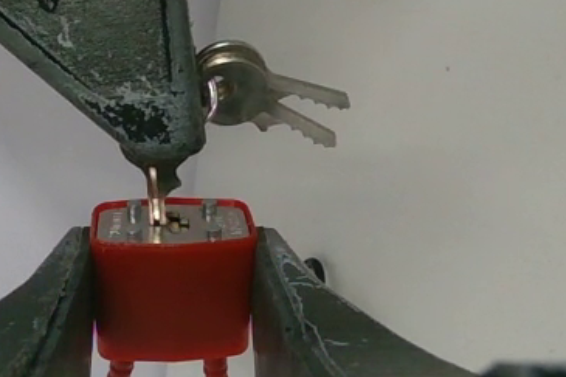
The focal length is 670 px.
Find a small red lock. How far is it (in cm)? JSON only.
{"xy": [172, 287], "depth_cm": 13.2}
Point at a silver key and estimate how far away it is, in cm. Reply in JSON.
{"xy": [245, 93], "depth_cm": 12.7}
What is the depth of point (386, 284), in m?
0.490
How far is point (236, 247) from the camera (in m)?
0.131
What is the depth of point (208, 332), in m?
0.135
